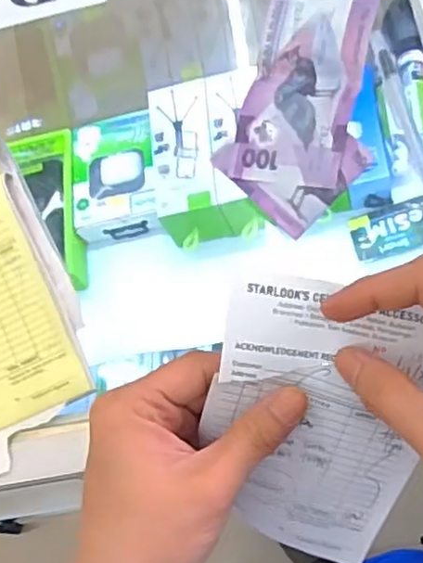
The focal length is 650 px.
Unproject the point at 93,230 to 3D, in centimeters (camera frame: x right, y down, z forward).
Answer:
(-12.0, -4.7, 72.8)

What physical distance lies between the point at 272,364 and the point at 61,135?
22.51 inches

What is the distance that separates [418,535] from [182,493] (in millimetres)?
443

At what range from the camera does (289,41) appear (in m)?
0.430

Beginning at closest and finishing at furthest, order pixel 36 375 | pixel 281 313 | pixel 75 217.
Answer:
pixel 281 313 → pixel 36 375 → pixel 75 217

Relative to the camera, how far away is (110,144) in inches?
29.85

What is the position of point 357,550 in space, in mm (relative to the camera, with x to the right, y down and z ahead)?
(78, 144, 325)

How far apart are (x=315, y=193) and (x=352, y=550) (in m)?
0.204

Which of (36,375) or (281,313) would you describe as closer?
(281,313)

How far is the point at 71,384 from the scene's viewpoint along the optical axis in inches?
16.22

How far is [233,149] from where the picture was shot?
0.413m

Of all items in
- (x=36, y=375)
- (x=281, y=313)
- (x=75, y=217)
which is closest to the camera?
(x=281, y=313)

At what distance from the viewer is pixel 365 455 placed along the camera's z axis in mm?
300

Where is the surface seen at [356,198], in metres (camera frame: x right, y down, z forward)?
(0.144, -0.078, 0.659)

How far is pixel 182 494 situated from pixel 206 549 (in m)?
0.029

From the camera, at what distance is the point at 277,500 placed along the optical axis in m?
0.320

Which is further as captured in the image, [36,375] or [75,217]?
[75,217]

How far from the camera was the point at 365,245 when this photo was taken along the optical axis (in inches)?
25.40

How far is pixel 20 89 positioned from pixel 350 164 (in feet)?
1.761

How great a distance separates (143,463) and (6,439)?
172 mm

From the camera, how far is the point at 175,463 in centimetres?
27.0

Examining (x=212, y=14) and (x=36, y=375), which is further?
(x=212, y=14)

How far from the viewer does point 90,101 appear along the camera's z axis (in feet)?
2.583
